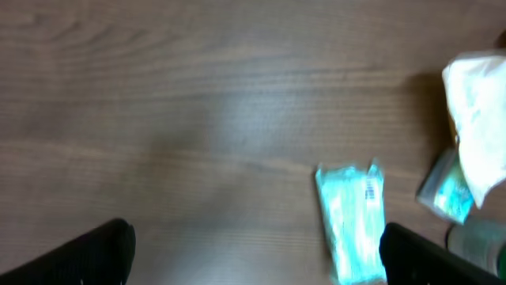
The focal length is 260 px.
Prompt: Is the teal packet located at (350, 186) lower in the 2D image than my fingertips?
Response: No.

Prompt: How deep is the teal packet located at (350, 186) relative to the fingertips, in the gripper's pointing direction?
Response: About 0.159 meters along the axis.

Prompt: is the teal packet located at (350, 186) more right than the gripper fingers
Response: Yes.

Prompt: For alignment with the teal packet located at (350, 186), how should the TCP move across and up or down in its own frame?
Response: Shift 0.106 meters to the right and 0.092 meters down.

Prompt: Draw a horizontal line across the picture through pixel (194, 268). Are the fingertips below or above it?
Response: The fingertips appear above pixel (194, 268) in the picture.

